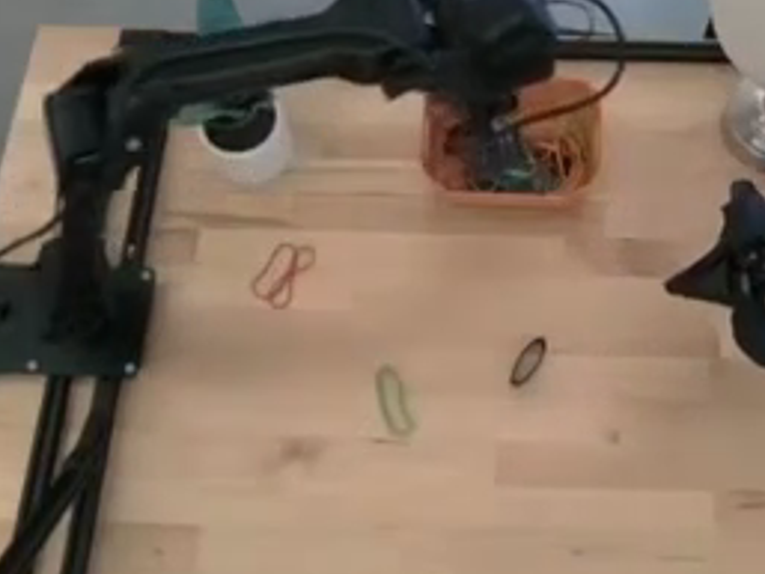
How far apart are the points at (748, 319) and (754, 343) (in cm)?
2.1
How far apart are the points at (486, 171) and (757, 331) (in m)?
0.28
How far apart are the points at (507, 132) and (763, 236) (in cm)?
24.7
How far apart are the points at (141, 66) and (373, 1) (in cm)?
17.8
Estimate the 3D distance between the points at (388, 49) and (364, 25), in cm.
2.7
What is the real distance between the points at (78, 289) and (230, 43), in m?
0.34
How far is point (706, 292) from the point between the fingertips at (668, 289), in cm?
4.1
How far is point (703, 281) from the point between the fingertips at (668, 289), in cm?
4.4
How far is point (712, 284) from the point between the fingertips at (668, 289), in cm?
5.5
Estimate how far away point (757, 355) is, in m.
0.81
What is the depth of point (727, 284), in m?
0.85
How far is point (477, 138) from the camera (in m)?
0.89
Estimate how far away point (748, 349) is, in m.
0.81
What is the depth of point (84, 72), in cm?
72.7
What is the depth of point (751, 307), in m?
0.81
